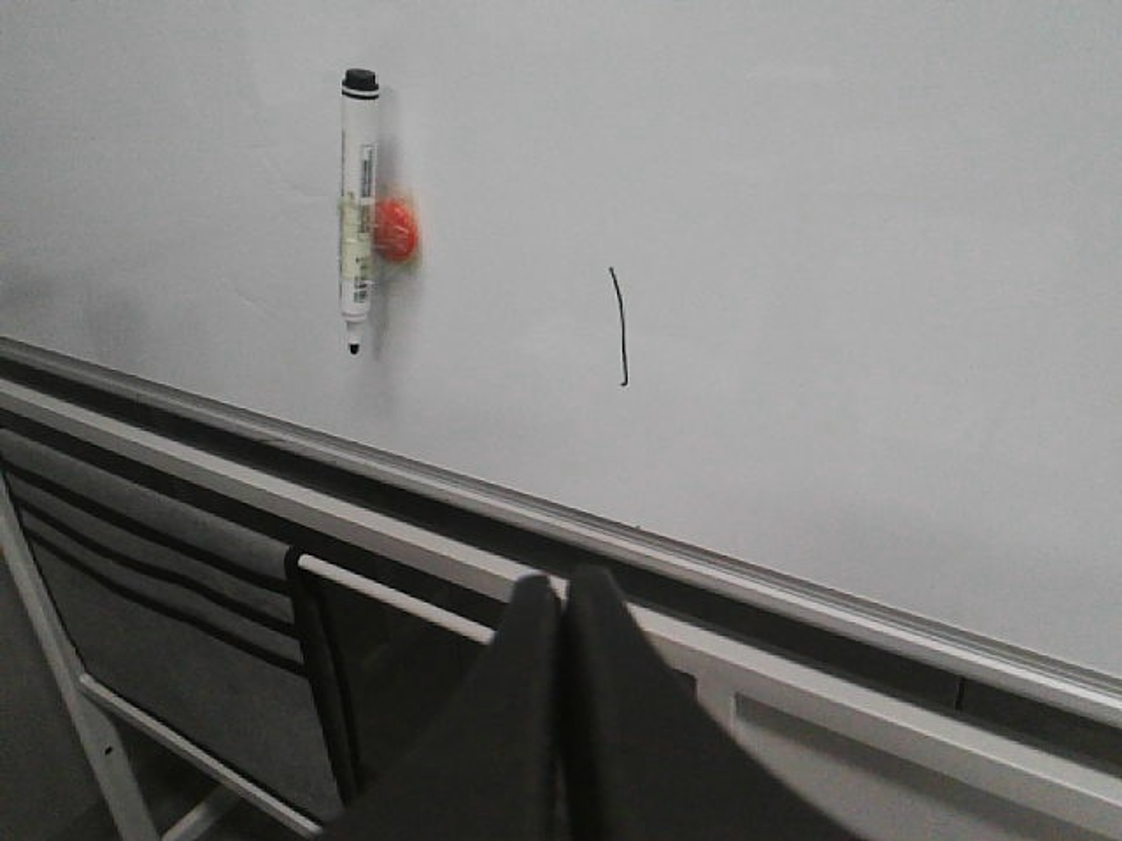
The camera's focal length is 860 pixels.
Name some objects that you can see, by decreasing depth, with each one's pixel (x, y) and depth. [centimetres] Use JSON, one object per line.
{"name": "red ball", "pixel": [395, 225], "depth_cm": 39.2}
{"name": "white marker", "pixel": [360, 86], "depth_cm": 35.4}

